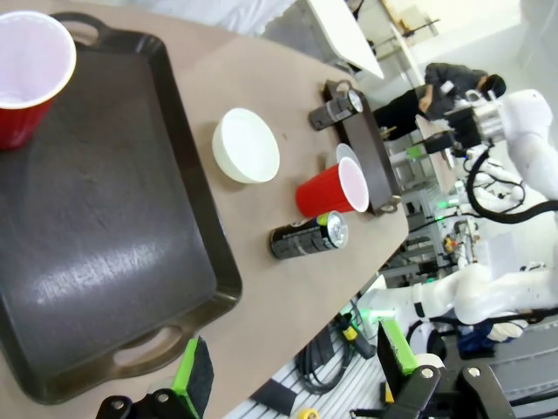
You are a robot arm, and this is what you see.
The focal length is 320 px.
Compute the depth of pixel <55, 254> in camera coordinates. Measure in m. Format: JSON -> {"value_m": 0.255}
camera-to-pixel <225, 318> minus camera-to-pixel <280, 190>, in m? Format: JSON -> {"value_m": -0.143}
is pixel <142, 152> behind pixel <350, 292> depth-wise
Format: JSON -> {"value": false}
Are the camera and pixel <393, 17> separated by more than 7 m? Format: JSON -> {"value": false}
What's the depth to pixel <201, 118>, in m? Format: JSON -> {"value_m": 0.442}
